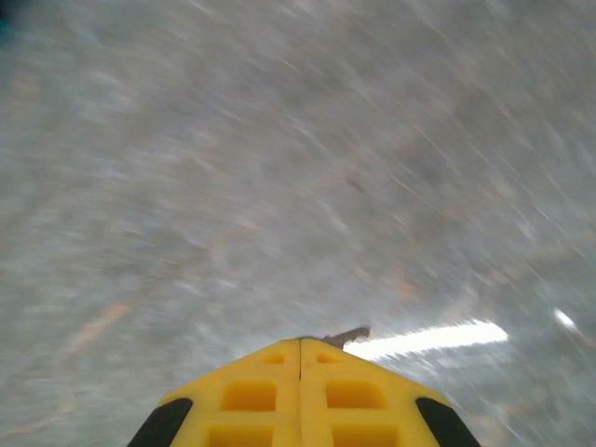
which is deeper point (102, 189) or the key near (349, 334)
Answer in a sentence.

The more distant is point (102, 189).

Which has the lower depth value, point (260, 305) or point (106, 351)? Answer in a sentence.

I'd say point (260, 305).

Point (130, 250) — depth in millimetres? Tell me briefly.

Maybe 242 mm.

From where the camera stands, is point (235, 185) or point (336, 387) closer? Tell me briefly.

Point (336, 387), by the look of it.

